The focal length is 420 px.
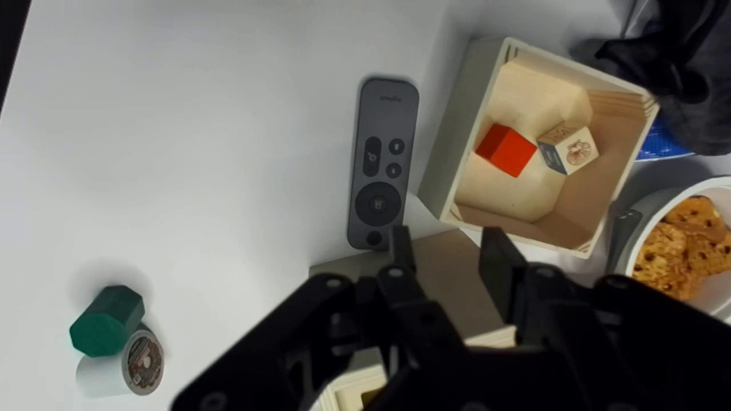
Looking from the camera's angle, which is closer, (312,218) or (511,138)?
(511,138)

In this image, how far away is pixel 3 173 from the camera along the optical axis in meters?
0.299

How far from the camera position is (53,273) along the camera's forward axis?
1.071 ft

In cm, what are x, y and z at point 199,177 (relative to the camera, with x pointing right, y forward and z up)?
(-13.0, 32.4, 2.3)

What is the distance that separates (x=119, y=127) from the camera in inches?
11.94

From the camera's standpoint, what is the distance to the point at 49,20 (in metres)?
0.277

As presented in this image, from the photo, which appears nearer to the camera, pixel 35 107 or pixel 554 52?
pixel 35 107

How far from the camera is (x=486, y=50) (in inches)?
11.57

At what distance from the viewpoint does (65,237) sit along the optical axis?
319mm

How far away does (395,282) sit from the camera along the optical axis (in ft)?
0.399

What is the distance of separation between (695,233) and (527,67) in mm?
210

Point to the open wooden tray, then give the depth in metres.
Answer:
[445,165], 0.316 metres

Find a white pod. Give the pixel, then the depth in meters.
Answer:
(119,365), 0.310 meters

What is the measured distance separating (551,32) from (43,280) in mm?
446

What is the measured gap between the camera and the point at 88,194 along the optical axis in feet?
1.028

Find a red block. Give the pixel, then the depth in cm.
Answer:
(507, 150), 32.7 cm

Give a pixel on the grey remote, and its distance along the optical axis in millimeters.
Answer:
[384,119], 331 millimeters

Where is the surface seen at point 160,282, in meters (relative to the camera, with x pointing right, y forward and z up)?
(-0.169, 0.343, -0.061)

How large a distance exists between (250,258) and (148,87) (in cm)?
15.1

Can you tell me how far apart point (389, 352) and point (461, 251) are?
0.234m
